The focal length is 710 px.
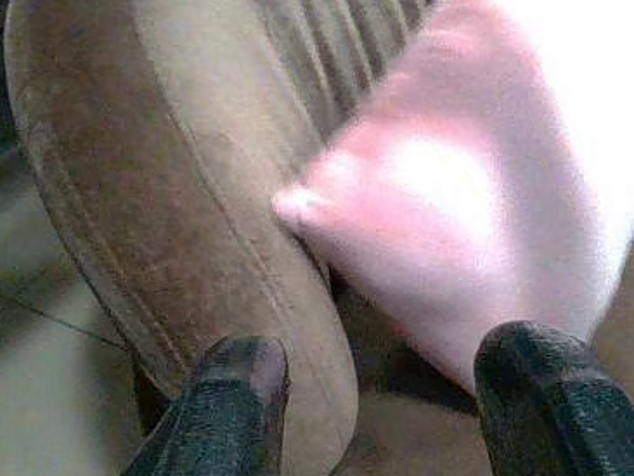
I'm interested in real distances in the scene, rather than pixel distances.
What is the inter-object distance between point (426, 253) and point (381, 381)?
147 mm

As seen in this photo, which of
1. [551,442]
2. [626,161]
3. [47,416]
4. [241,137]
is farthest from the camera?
[47,416]

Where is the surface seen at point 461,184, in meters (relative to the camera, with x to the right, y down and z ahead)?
(0.098, -0.036, 0.479)

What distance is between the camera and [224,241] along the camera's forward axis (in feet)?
1.329

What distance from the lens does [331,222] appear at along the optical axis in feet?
1.511

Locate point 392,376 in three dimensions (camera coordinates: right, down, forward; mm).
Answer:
(62, 115, 573)

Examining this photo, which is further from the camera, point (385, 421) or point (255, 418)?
point (385, 421)

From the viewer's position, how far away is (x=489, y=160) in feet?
1.596

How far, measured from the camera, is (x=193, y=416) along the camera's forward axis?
0.072 meters

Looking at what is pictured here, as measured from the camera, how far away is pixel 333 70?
629 mm

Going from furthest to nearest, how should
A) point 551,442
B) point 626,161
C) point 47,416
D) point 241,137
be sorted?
point 47,416 → point 626,161 → point 241,137 → point 551,442

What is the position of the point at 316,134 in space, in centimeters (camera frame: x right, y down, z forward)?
(-0.1, -8.9, 61.8)

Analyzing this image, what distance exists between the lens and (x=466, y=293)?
18.93 inches

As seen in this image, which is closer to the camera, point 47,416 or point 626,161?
point 626,161

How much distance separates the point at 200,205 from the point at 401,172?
14.0cm

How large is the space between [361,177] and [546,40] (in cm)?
17.0

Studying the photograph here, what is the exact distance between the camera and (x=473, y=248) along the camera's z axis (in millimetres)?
478

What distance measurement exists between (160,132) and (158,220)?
0.194 ft

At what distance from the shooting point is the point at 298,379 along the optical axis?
0.422 m

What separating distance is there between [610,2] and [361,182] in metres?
0.254

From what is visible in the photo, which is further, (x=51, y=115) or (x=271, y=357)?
(x=51, y=115)

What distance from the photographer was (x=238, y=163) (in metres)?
0.444

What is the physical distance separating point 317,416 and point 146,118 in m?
0.211
